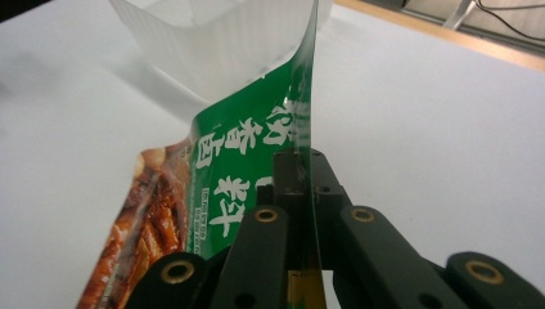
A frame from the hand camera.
Operator: How far is the container located at (212, 39) away from the spot at pixel (351, 175)?
Robot: Around 16.0 cm, point to point.
Operator: For this image, is the camera closer to the container located at (212, 39) or not, when compared with the spot at pixel (143, 119)? Return a boolean.
Robot: true
Operator: The spot at pixel (351, 175) — depth?
Robot: 23.5 cm or so.
Operator: Find the distance between the spot at pixel (396, 121) and the camera.
Robot: It's roughly 26.4 cm from the lens.
Operator: Distance of the spot at pixel (527, 262) from the lens?
Robot: Somewhere near 19.1 cm.
Operator: Which is closer to the camera if you compare the spot at pixel (429, 140) and the spot at pixel (126, 62)?
Robot: That's the spot at pixel (429, 140).
